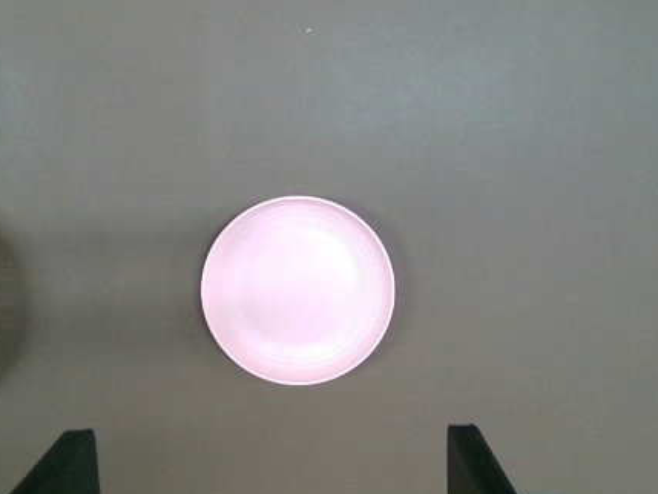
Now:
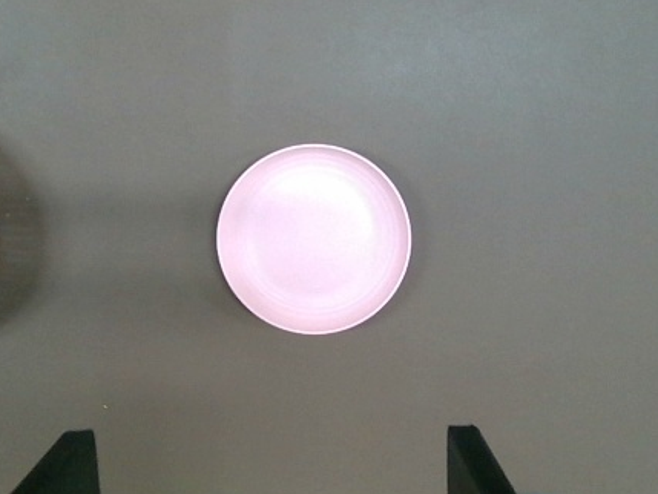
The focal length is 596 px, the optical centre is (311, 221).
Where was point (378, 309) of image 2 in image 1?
[366, 355]
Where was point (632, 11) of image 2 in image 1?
[595, 51]
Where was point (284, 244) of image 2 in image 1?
[269, 296]
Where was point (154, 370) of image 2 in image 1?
[144, 430]
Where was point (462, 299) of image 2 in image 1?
[450, 341]
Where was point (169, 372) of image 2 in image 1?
[160, 430]
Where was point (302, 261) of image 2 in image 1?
[288, 312]
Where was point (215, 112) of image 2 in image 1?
[194, 169]
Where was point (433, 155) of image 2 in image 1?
[411, 200]
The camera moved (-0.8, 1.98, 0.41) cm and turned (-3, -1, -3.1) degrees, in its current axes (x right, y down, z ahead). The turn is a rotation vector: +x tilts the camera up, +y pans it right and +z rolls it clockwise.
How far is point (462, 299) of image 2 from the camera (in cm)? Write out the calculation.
Same point in image 1: (450, 341)
Lens distortion: small
Corrected for the turn = (450, 341) rotated by (3, 1, 3.1) degrees = (454, 317)
Shift in y = 317 - 299 = 18 px
Pixels from centre = 317 - 221 = 96 px
Depth = (focal length · move down - pixels from centre · move ahead) / shift = (596 · 1.98 - 96 · 0.41) / 18 = (1180.08 - 39.36) / 18 = 1140.72 / 18 = 63.4 cm
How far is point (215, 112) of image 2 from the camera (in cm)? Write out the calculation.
Same point in image 1: (194, 169)
Lens distortion: small
Corrected for the turn = (194, 169) rotated by (3, 1, 3.1) degrees = (208, 132)
Shift in y = 132 - 112 = 20 px
Pixels from centre = 132 - 221 = -89 px
Depth = (focal length · move down - pixels from centre · move ahead) / shift = (596 · 1.98 - (-89) · 0.41) / 20 = (1180.08 - (-36.49)) / 20 = 1216.57 / 20 = 60.8 cm
